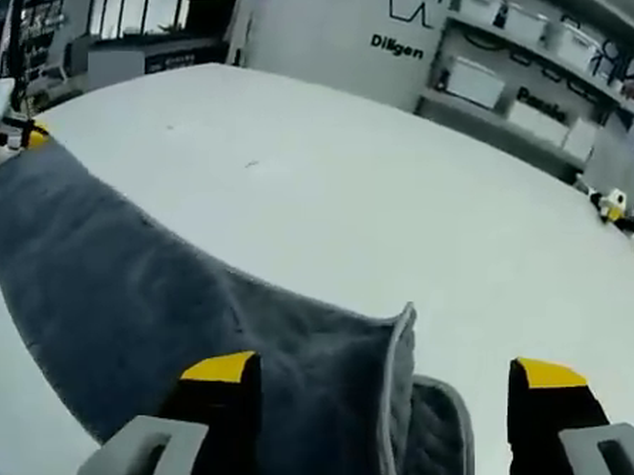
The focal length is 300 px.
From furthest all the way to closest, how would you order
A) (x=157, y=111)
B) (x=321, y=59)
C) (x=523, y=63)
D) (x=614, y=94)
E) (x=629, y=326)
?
(x=321, y=59) → (x=523, y=63) → (x=614, y=94) → (x=157, y=111) → (x=629, y=326)

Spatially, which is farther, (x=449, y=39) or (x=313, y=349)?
(x=449, y=39)

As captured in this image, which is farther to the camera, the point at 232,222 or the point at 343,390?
the point at 232,222

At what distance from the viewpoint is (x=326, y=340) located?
20.9cm

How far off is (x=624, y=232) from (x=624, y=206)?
7.6cm

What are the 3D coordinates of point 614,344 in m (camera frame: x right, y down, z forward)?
(0.354, 0.145, 0.214)

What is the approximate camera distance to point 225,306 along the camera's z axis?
21.5 centimetres

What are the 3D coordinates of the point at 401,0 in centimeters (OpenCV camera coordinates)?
(57.6, -192.5, 181.1)

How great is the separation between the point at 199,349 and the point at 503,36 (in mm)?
2036

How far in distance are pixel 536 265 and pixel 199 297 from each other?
394 millimetres

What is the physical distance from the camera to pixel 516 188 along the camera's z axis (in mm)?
523

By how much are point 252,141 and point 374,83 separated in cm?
225.5

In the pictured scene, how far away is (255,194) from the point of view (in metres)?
0.346

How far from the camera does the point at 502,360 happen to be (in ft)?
0.683

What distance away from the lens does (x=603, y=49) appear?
3.915 feet

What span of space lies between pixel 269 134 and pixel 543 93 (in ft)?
7.877

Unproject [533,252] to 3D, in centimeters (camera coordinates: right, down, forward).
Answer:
(30.3, 2.5, 34.5)

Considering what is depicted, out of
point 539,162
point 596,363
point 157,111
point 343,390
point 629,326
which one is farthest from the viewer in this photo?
point 539,162

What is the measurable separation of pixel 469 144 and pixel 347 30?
82.27 inches

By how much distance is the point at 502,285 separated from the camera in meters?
0.284

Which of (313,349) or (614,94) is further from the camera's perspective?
(614,94)

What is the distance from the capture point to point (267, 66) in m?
2.491

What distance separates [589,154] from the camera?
1419 millimetres
